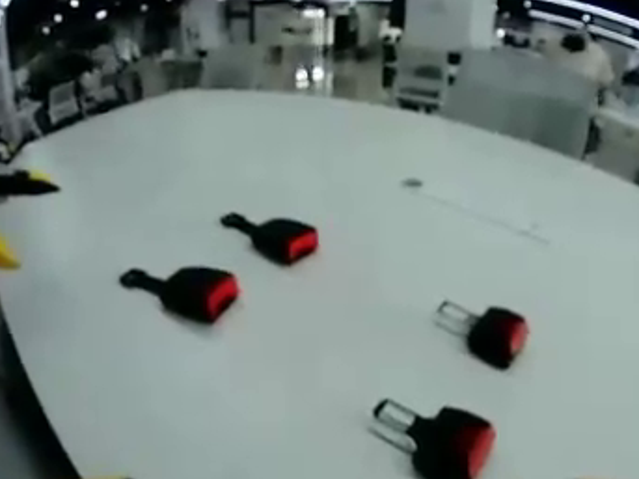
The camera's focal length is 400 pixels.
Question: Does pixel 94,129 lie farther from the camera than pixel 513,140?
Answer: yes

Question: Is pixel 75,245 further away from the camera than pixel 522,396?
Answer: yes

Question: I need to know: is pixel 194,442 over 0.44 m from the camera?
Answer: no

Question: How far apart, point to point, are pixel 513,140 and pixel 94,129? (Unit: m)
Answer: I'd say 1.385 m.

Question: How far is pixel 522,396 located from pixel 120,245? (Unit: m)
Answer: My estimate is 0.502 m.

